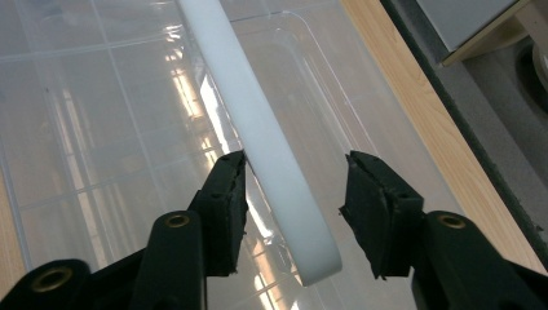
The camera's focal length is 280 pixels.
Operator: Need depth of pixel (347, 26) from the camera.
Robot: Along the camera's viewing axis, pixel (347, 26) is 41.8 cm out.
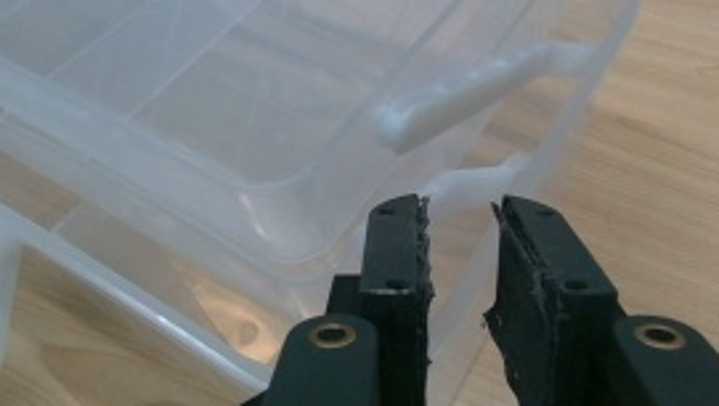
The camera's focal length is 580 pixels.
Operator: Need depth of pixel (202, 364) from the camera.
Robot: Along the camera's viewing axis, pixel (202, 364) is 23.4 cm out.
